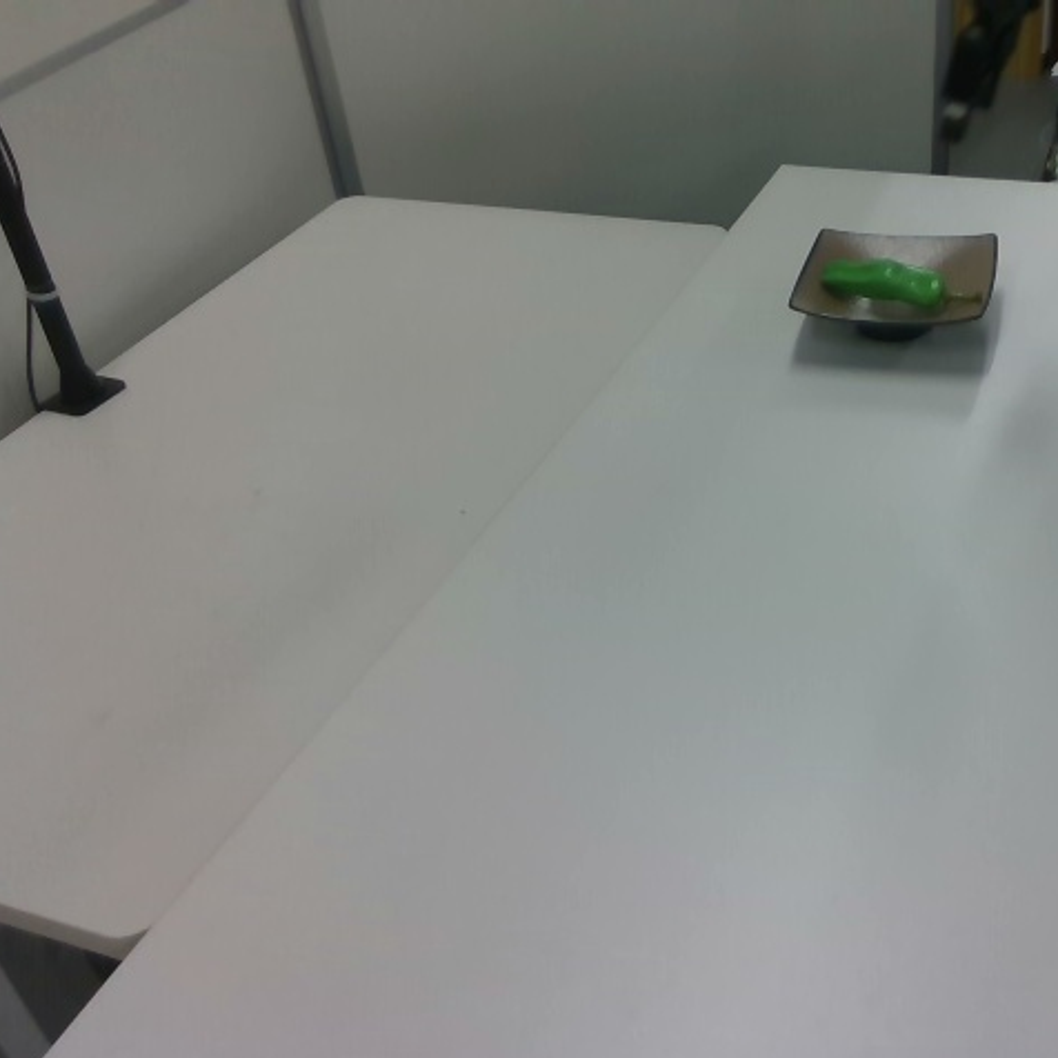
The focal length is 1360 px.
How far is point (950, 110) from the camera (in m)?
1.210
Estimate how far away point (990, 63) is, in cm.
119.3
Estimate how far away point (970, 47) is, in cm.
115.9
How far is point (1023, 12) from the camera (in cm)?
116.6
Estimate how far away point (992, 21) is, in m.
1.169
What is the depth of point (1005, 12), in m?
1.163
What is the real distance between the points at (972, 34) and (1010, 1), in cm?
4.4
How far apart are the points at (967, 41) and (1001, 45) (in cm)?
5.0
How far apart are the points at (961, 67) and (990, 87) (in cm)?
12.7
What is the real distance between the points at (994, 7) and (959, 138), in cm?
11.6
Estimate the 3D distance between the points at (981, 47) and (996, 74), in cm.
12.8
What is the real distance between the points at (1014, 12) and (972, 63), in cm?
5.7
